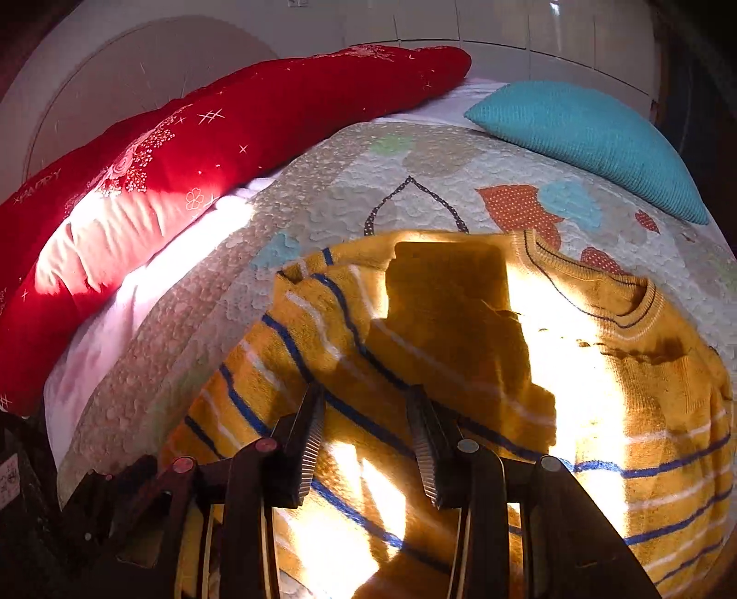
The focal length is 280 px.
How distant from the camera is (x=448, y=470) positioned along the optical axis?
0.231 feet

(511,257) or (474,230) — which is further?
(474,230)

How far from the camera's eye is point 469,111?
0.310m

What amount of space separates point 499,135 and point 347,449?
448 mm

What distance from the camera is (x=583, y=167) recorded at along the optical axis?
0.275m

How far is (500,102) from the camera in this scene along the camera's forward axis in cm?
28.5

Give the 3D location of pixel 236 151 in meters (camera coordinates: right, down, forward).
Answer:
(-0.180, -0.235, 0.322)

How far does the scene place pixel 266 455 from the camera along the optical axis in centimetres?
7.2

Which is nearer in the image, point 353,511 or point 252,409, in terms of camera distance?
point 353,511

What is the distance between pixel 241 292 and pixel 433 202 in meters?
0.218

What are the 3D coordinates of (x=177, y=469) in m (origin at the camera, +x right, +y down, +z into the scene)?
(-0.056, 0.045, 0.062)

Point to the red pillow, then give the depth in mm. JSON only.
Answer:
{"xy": [184, 161], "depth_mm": 279}

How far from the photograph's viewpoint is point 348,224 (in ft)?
0.911

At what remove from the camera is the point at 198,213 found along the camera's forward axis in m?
0.343

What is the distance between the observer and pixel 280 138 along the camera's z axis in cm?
36.1

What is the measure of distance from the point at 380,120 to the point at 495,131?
24.2 centimetres

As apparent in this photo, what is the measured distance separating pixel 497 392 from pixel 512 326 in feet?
0.128

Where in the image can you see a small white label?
(7,479)

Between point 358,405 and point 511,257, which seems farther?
point 511,257
